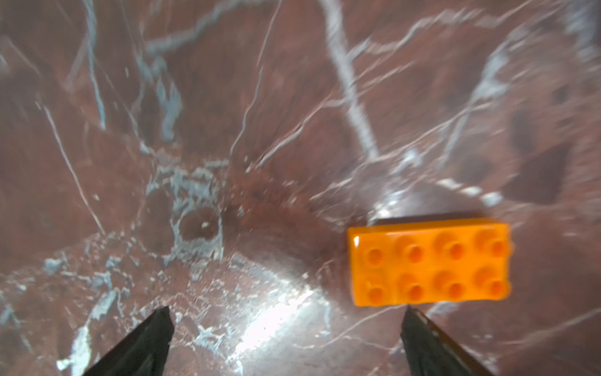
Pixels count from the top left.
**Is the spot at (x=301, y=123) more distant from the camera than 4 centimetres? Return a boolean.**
true

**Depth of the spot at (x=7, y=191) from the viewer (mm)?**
about 109 millimetres

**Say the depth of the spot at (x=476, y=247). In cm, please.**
about 10.4 centimetres

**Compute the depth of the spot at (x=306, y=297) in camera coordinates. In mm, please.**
about 120 millimetres

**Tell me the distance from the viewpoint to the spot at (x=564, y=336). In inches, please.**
about 4.9 inches

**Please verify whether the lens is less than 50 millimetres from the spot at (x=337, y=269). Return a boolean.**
false

